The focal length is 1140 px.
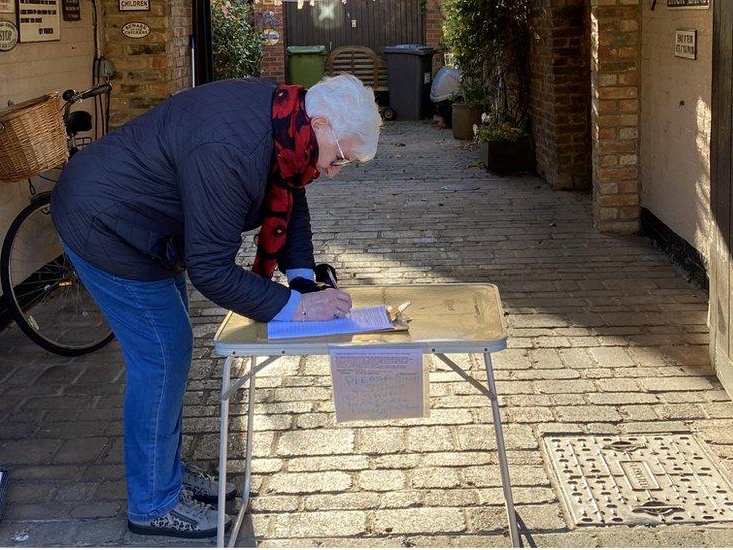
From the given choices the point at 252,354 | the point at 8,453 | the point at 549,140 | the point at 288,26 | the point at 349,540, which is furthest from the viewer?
the point at 288,26

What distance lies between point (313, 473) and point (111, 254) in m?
1.31

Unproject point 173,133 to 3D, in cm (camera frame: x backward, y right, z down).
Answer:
(-324, -55, -40)

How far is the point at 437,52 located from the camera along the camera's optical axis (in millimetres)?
19074

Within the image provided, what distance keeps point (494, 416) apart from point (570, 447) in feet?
3.61

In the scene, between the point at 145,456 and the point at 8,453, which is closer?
the point at 145,456

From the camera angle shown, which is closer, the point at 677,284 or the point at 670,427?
the point at 670,427

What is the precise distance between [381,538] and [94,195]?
1.43 m

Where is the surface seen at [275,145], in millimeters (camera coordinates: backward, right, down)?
(-3150, -249, -356)

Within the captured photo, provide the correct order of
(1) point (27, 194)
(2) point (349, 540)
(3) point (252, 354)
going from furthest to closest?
(1) point (27, 194) → (2) point (349, 540) → (3) point (252, 354)

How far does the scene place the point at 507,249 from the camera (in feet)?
26.7

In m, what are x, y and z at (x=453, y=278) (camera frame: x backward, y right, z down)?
(-7.34, 0.56, 0.02)

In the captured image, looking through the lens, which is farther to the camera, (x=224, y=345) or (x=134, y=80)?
(x=134, y=80)

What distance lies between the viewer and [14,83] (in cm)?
659

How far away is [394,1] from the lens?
20.7 m

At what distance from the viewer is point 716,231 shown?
4.88 metres

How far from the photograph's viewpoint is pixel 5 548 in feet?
12.2

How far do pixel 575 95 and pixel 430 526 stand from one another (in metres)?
7.28

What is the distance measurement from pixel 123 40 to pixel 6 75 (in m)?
1.98

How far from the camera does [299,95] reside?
10.6 ft

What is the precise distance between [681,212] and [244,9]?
9.06 meters

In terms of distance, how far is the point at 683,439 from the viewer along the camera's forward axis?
4487 mm

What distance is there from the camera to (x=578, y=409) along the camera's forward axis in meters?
4.89
